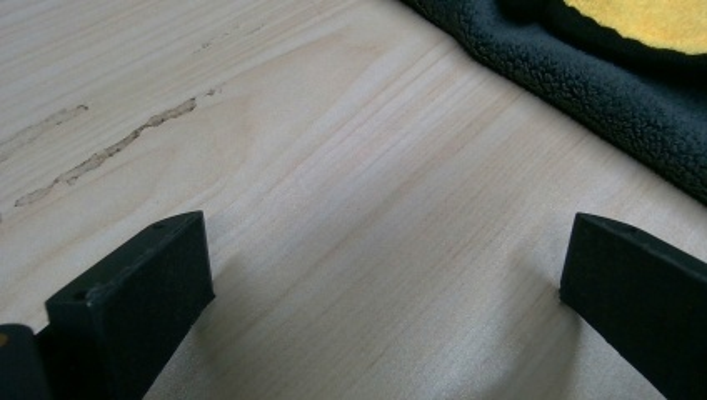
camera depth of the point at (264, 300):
9.7 centimeters
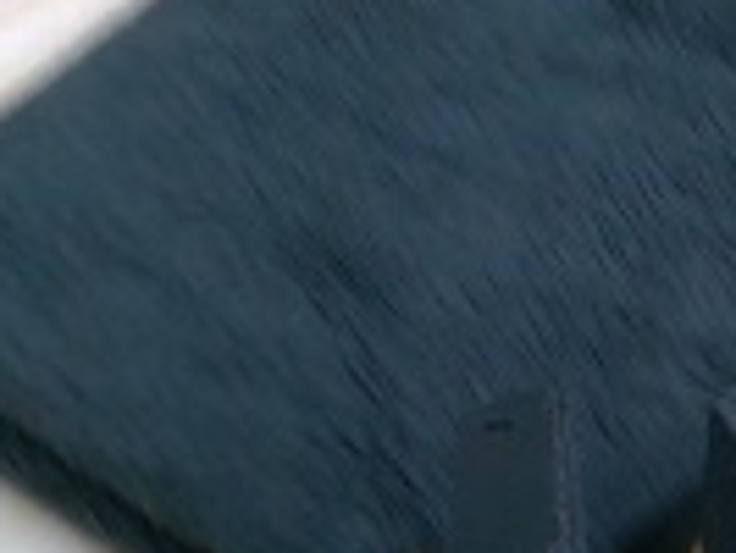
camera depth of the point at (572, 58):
22.9 centimeters
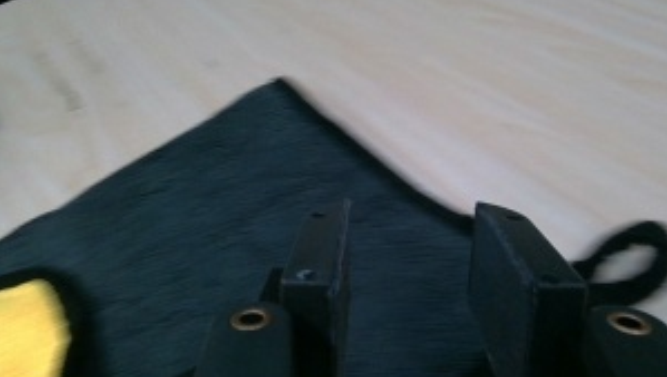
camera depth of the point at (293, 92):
24.9 centimeters
